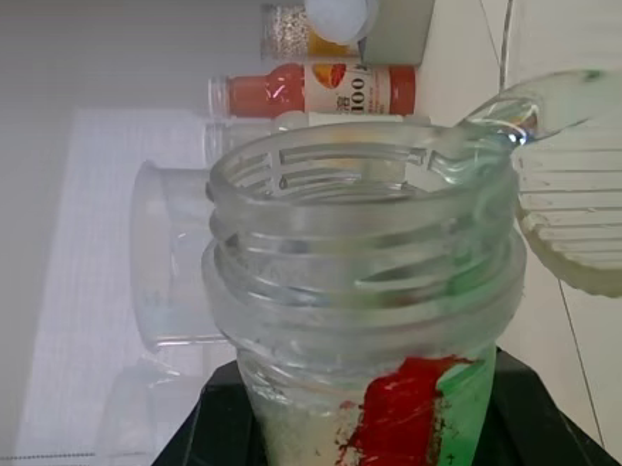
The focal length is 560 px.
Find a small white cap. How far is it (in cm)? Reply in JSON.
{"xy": [340, 0], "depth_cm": 44.6}
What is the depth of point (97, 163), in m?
0.762
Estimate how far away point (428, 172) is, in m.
0.067
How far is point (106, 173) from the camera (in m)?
0.759
